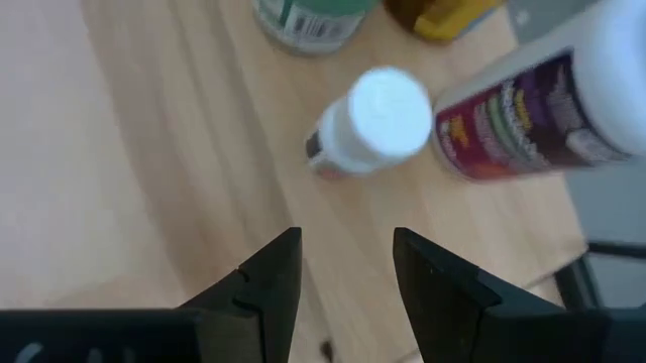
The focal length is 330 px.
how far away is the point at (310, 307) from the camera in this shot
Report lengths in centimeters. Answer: roughly 21.2 centimeters
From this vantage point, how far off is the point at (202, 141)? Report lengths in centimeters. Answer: roughly 20.4 centimeters
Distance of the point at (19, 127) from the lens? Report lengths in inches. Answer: roughly 6.9 inches
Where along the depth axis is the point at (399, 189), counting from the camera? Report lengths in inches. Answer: roughly 7.6 inches
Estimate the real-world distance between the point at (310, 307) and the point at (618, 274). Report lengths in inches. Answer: roughly 9.8 inches
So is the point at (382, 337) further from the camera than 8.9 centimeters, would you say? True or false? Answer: true
